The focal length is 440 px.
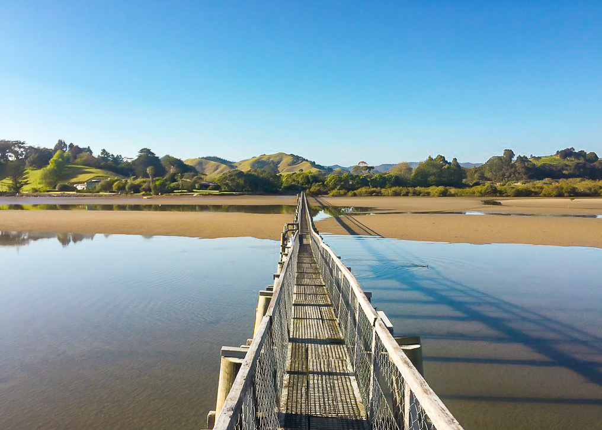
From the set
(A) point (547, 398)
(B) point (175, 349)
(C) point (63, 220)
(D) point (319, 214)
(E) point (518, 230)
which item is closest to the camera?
(A) point (547, 398)

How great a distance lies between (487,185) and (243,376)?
7887cm

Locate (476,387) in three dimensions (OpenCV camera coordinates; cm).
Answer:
(245, 242, 621)

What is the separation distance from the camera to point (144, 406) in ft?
19.1

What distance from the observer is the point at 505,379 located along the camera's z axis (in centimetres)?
644

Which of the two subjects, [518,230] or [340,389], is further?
[518,230]

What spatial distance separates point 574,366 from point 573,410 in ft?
4.77

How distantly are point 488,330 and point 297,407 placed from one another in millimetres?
5803

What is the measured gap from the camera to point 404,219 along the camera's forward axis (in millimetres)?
30969

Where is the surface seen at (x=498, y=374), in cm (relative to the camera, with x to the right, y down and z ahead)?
(293, 238, 660)

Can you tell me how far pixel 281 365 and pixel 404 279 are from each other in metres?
8.82

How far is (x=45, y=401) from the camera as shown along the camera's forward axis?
19.4ft

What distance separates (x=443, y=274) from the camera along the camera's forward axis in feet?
44.3

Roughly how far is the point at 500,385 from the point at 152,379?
5001mm

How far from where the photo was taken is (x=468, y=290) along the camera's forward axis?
11547 mm

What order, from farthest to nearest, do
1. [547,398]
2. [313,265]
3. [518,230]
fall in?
1. [518,230]
2. [313,265]
3. [547,398]

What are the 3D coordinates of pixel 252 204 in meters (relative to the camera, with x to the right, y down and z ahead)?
(-5.74, -1.23, 52.78)

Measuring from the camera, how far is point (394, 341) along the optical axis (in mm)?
3164

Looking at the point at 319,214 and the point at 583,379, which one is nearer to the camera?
the point at 583,379

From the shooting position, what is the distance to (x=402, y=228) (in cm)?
2552

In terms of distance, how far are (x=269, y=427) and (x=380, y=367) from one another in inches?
42.3

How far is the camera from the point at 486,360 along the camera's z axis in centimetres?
708

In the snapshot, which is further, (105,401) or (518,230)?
(518,230)
